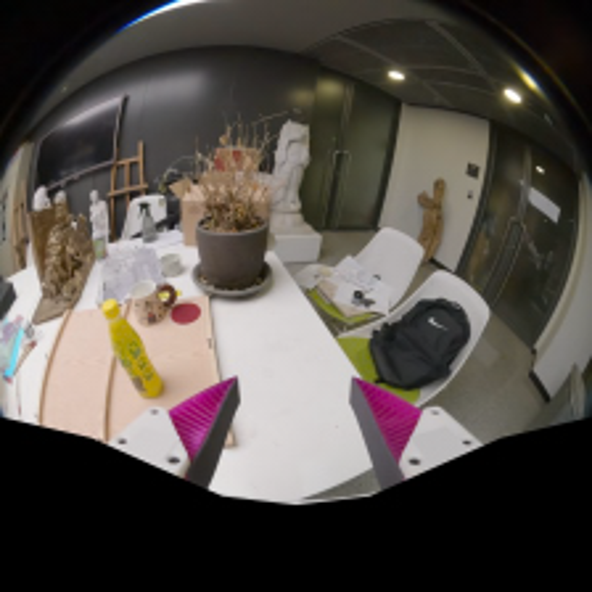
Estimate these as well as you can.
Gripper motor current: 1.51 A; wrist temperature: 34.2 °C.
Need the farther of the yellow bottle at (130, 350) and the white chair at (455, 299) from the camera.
the white chair
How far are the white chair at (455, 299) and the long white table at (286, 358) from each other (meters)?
approximately 0.822 m
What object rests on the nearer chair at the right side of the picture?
A black backpack
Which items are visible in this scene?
The scene contains a table, a potted plant, a yellow bottle, a mug, statues, chairs, a backpack and a wall-mounted screen.
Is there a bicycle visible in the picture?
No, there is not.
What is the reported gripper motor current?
1.51 A
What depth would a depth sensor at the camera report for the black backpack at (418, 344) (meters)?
approximately 0.819 m
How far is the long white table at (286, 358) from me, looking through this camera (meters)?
approximately 0.531 m
